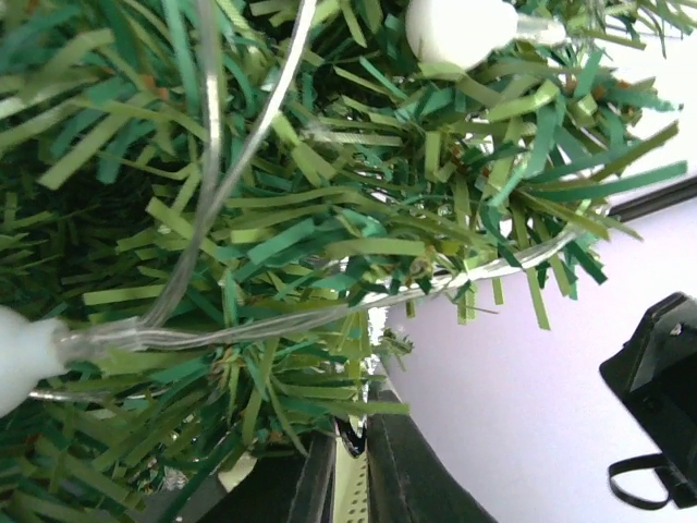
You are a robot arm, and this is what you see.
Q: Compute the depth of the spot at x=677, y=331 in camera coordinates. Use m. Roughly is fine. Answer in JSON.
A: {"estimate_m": 0.18}
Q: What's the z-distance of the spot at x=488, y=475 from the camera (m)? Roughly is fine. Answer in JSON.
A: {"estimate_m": 0.76}
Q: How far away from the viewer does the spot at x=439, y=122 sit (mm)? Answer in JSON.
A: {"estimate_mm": 70}
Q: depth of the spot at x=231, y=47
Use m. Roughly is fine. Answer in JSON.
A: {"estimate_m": 0.07}
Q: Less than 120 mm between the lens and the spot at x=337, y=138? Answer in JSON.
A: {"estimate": true}
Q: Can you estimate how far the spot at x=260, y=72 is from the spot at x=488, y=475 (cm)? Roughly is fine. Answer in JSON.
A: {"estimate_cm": 85}
